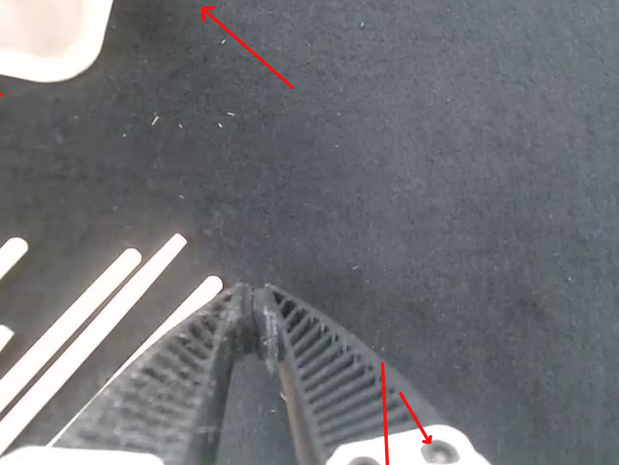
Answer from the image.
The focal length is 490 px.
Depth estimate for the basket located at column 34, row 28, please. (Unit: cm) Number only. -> 15.0
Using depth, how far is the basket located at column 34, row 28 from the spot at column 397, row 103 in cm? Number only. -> 12.5
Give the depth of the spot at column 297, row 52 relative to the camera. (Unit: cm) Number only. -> 18.3
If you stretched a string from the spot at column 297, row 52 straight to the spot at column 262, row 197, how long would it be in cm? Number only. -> 5.9
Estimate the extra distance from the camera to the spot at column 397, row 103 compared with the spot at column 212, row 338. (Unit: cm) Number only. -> 7.4
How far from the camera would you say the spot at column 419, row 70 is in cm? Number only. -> 19.2
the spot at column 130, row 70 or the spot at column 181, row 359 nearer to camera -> spot at column 181, row 359
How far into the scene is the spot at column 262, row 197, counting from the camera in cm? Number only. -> 16.5
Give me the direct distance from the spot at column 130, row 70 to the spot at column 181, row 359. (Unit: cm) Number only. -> 11.1
